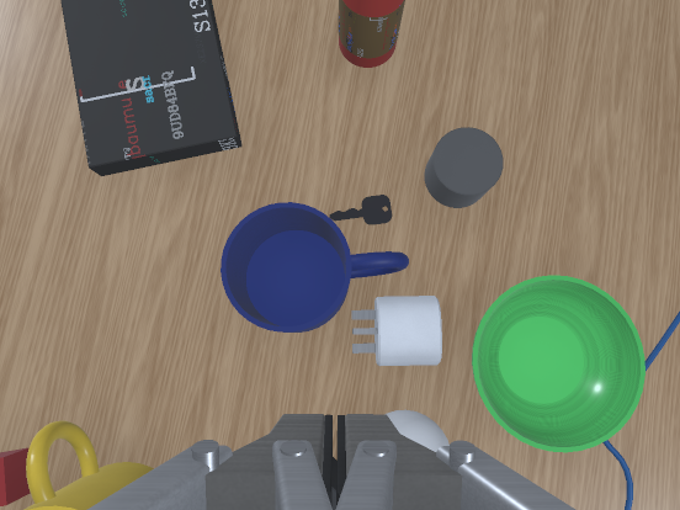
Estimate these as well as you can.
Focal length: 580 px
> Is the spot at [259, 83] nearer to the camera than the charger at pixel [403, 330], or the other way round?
the charger at pixel [403, 330]
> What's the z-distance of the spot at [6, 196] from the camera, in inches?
16.0in
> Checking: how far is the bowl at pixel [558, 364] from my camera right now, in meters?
0.388m
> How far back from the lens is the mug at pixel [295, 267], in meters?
0.397m
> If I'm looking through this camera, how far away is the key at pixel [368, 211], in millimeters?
403mm
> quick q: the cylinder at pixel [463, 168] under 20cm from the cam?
no
